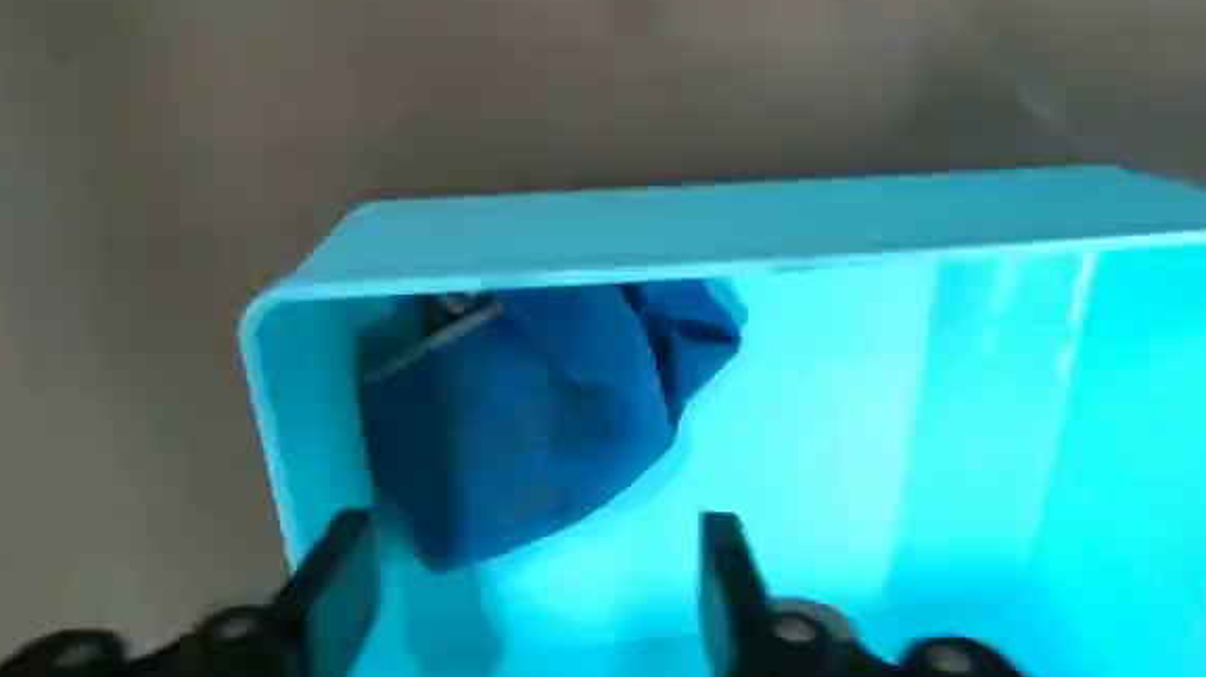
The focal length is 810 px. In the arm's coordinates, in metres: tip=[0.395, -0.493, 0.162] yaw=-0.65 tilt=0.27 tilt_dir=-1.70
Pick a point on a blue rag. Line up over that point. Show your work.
Blue rag: at (536, 404)
Spot straight below the gripper: (512, 290)
Gap right in the picture ≈ 0.007 m
Gap up in the picture ≈ -0.049 m
Picture right, in the arm's axes = (cos(yaw), sin(yaw)) = (cos(-0.65), sin(-0.65)) = (0.796, -0.605)
Picture up, in the arm's axes = (-sin(yaw), cos(yaw)) = (0.605, 0.796)
Move = gap right * picture right + gap up * picture up = 0.007 * (0.796, -0.605) + (-0.049) * (0.605, 0.796) = (-0.024, -0.043) m
Goal = tip + move = (0.395, -0.493) + (-0.024, -0.043) = (0.371, -0.536) m
Distance to move = sqrt((-0.024)^2 + (-0.043)^2) = 0.049 m
Lined up before moving (within 0.02 m)? 0.049 >= 0.02, so no
